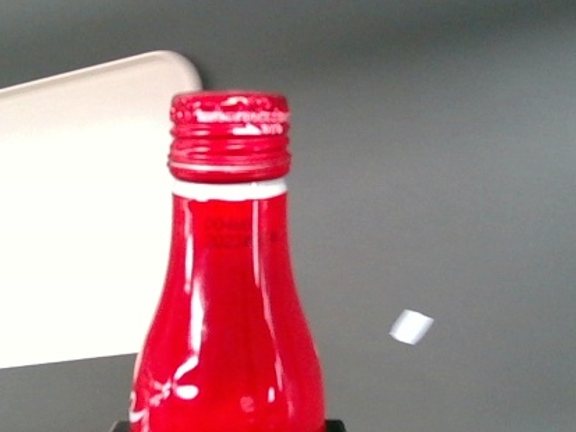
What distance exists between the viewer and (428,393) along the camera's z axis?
477 mm

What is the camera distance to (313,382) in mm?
125

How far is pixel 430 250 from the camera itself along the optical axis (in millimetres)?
467

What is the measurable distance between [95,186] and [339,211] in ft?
0.746

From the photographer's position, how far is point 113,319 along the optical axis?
50.8 centimetres

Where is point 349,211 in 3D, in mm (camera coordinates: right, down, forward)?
(53, -4, 473)

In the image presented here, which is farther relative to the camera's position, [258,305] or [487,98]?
[487,98]

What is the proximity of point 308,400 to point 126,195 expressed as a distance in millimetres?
408

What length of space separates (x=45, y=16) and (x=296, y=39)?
231 mm

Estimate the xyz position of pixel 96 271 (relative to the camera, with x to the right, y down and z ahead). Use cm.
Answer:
(-18.4, 5.3, 50.5)

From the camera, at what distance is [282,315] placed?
0.395 feet

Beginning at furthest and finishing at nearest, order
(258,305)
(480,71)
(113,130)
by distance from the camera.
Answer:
(113,130), (480,71), (258,305)

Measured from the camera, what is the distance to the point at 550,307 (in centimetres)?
45.9

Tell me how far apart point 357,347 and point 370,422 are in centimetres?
7.3

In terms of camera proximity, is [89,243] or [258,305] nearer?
[258,305]

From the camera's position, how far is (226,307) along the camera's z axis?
0.376 feet

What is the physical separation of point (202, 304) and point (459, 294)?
1.287 ft

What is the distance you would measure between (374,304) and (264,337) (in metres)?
0.372

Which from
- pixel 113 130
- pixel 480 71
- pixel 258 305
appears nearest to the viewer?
pixel 258 305

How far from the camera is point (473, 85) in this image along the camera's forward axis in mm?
453

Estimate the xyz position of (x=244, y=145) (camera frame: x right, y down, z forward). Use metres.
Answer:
(-0.009, -0.014, 0.112)

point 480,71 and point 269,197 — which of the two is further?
point 480,71

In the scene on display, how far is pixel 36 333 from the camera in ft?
1.702
